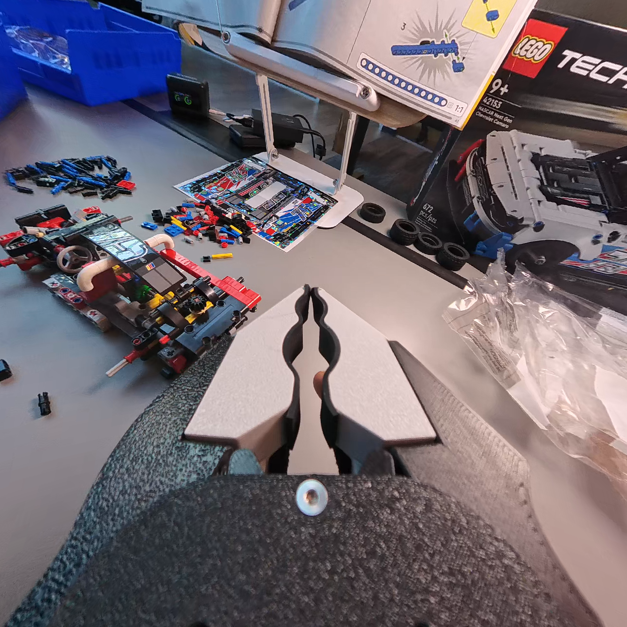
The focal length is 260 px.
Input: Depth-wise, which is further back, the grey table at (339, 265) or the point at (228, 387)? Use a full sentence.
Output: In terms of distance to the camera, between the grey table at (339, 265) and the point at (228, 387) the larger belongs to the grey table at (339, 265).
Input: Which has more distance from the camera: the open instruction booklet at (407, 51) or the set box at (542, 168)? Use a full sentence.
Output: Comparing the open instruction booklet at (407, 51) and the set box at (542, 168), the more distant object is the set box.
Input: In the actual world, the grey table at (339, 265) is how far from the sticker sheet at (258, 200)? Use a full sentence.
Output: The grey table at (339, 265) and the sticker sheet at (258, 200) are 17.1cm apart.
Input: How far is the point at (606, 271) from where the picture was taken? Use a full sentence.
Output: The photo places the point at (606, 271) at a depth of 31.9cm.
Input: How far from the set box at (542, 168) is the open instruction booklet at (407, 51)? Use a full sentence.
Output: The real-world distance between the open instruction booklet at (407, 51) and the set box at (542, 168) is approximately 21.0cm.
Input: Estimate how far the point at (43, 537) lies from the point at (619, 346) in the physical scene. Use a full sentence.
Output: The direct distance between the point at (619, 346) and the point at (43, 537) works out to 48.6cm.
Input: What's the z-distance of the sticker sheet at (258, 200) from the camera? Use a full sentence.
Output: The z-distance from the camera to the sticker sheet at (258, 200) is 40.8cm.
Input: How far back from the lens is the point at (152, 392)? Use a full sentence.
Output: The distance from the camera to the point at (152, 392) is 20.5cm.
